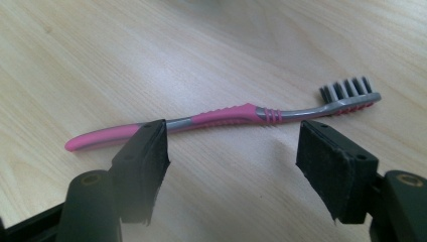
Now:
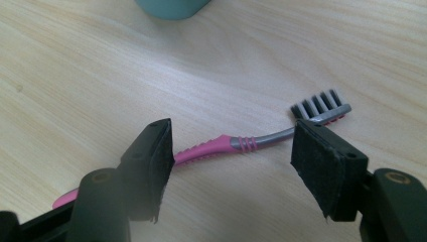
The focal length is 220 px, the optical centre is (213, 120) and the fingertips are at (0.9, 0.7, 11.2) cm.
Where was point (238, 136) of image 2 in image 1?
[264, 106]
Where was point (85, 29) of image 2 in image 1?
out of view
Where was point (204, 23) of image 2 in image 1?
out of view
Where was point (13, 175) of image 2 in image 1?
[28, 112]
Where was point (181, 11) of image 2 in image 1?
out of view
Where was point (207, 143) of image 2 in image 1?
[232, 108]
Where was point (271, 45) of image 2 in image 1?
[307, 29]
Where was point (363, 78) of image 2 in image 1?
[395, 72]
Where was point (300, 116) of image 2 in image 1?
[329, 97]
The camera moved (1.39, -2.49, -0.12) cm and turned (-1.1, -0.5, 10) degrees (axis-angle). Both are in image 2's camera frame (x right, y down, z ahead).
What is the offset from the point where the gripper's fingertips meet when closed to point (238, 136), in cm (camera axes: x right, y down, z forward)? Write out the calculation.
Same point in image 1: (264, 106)
Lens distortion: small
Without the rotation = (264, 106) rotated by (1.1, 0.5, -10) degrees = (263, 93)
Parallax in y = 93 − 136 = -43 px
Pixels from centre = 93 − 120 = -27 px
Depth = (focal length × move down − pixels from centre × move ahead) ÷ parallax = (220 × (-2.49) − (-27) × (-0.12)) ÷ (-43) = (-547.8 − 3.24) ÷ (-43) = -551.04 ÷ (-43) = 12.8 cm
Right of the camera = (x − centre x) × depth ÷ focal length = (238 − 213) × 12.8 ÷ 220 = 1.5 cm
Down from the camera = (y − centre y) × depth ÷ focal length = (136 − 120) × 12.8 ÷ 220 = 0.9 cm
Offset = (right, down, depth) − fingertips = (1.5, 0.9, 12.8) − (0.9, 0.7, 11.2) = (0.6, 0.2, 1.6) cm
Would the fingertips close on that exact spot? maybe
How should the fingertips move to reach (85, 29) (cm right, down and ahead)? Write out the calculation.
Same point in image 1: out of view, so can't triangulate
Depth by eye ≈ 17.1 cm
Right of the camera ≈ -10.1 cm
Down from the camera ≈ -7.1 cm
Offset = (right, down, depth) − fingertips = (-10.1, -7.1, 17.1) − (0.9, 0.7, 11.2) = (-11.0, -7.8, 5.9) cm
Would the fingertips close on that exact spot? no
